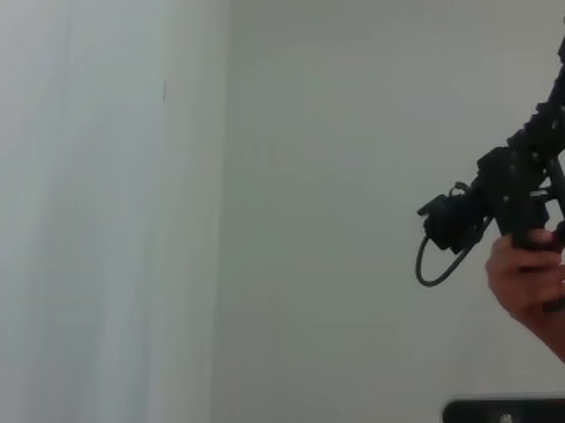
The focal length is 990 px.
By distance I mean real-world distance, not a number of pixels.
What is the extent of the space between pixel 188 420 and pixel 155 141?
0.376 m

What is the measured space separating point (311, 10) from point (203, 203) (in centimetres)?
35.3

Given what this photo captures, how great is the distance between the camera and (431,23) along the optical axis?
147.4cm

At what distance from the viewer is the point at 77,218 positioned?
97.4 centimetres

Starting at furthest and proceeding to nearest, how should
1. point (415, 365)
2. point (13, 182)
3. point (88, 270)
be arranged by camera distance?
point (415, 365)
point (88, 270)
point (13, 182)

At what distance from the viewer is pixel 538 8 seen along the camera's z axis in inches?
57.42

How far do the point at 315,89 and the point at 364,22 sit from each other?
0.123 meters

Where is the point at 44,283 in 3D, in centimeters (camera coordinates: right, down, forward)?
(-21.9, 6.6, 90.4)

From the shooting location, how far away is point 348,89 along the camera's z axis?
1.462 m

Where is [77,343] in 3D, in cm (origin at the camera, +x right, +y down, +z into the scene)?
(-20.2, 13.1, 97.0)

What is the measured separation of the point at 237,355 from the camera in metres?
1.384

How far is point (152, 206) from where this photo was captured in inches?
46.49

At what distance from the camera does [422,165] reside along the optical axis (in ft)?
4.648

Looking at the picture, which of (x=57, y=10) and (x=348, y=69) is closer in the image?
(x=57, y=10)

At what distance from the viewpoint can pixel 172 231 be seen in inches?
49.21

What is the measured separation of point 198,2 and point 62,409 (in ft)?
2.144

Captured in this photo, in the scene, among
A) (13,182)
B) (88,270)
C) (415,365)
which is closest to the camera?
(13,182)

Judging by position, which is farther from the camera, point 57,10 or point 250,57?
point 250,57

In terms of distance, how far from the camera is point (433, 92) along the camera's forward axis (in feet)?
4.739

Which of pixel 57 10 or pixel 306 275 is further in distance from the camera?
pixel 306 275

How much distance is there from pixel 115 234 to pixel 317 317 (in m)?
0.406

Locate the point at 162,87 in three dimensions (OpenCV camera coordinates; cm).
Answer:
(-14.8, -15.4, 122.6)

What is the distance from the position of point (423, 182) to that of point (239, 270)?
0.934 ft
